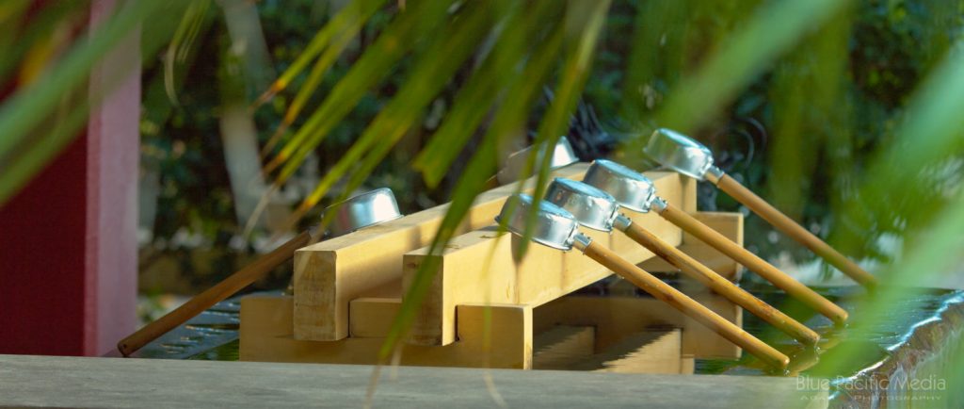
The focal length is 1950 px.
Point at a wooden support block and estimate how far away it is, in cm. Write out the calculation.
Position in the image: (375, 261)
Endpoints: (294, 308), (584, 163)
Span in the image = sqrt((584 - 294)**2 + (308 - 163)**2) = 324 px
True span ~ 39.4 cm
Distance from the camera = focal length * true span / span in the image = 1950 * 39.4 / 324 = 237.1 cm
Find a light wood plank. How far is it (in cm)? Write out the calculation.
Position in the image: (527, 276)
Endpoints: (424, 302), (692, 192)
Span in the image = sqrt((692 - 424)**2 + (302 - 192)**2) = 290 px
True span ~ 36.3 cm
Distance from the camera = focal length * true span / span in the image = 1950 * 36.3 / 290 = 244.1 cm
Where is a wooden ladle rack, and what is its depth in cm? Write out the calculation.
Position in the image: (498, 286)
Endpoints: (244, 305), (737, 275)
Span in the image = sqrt((737 - 244)**2 + (305 - 275)**2) = 494 px
True span ~ 61.6 cm
Distance from the camera = focal length * true span / span in the image = 1950 * 61.6 / 494 = 243.2 cm
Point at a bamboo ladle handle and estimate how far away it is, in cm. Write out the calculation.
Position in the image: (685, 304)
Endpoints: (586, 247), (786, 365)
Span in the image = sqrt((786 - 586)**2 + (365 - 247)**2) = 232 px
True span ~ 28.8 cm
Distance from the camera = focal length * true span / span in the image = 1950 * 28.8 / 232 = 242.1 cm
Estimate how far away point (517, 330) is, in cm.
231.6
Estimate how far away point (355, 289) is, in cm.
238.6
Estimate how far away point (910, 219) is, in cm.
115.6
